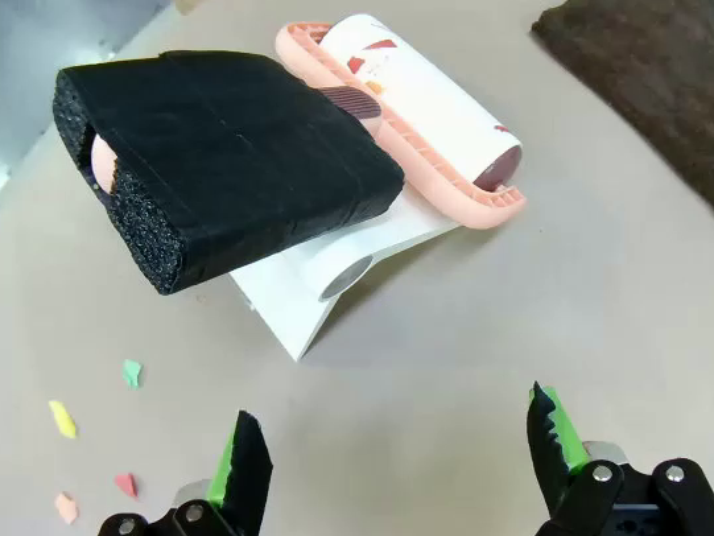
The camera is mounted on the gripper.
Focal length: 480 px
Question: If I'm looking through this camera, how far away is the black foam handle at (225,160)? Reply in plain English.
Answer: Measured from the camera, the black foam handle at (225,160) is 113 mm away.

Question: I need to know which is nearer the camera, the spot at (399,106) or the spot at (622,132). Reply in plain English.
Answer: Between the spot at (622,132) and the spot at (399,106), the nearer to the camera turns out to be the spot at (399,106).

Question: I want to know how far the spot at (486,464) is from the camera. Reply in plain English.
Answer: The depth of the spot at (486,464) is 223 mm.

Question: How far is the black foam handle at (225,160) away from the spot at (399,106)? Reply in plain English.
Answer: The straight-line distance between the black foam handle at (225,160) and the spot at (399,106) is 100 mm.

Question: Determine whether the spot at (549,155) is located at a distance greater than 100 mm from the camera. Return a boolean.
Answer: true

Question: Estimate how far the spot at (523,400) lies from the spot at (405,512) in the physical scene. Reply in plain English.
Answer: The spot at (405,512) and the spot at (523,400) sit about 85 mm from each other.

Question: In three-dimensional space, how far apart are the spot at (330,81) and the spot at (486,464)? Reply in plain English.
Answer: From the spot at (330,81) to the spot at (486,464) it is 197 mm.

Question: How far away from the viewer does the spot at (330,81) sit? Reply in plain English.
Answer: The estimated depth of the spot at (330,81) from the camera is 189 mm.

